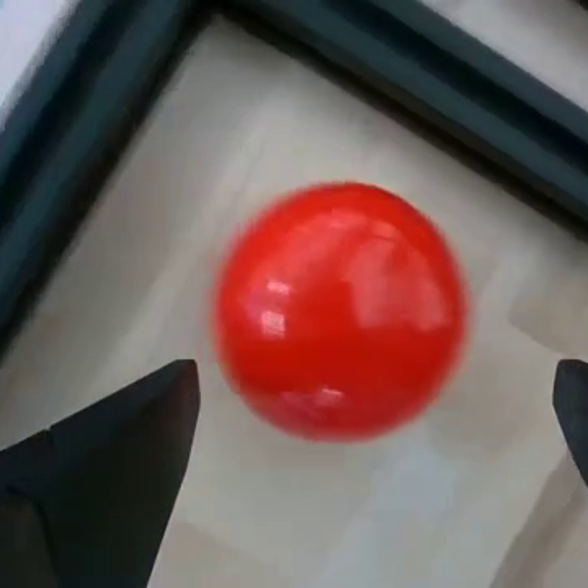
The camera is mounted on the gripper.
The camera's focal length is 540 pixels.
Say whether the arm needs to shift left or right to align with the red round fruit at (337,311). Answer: left
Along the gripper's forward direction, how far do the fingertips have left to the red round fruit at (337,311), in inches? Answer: 0.4
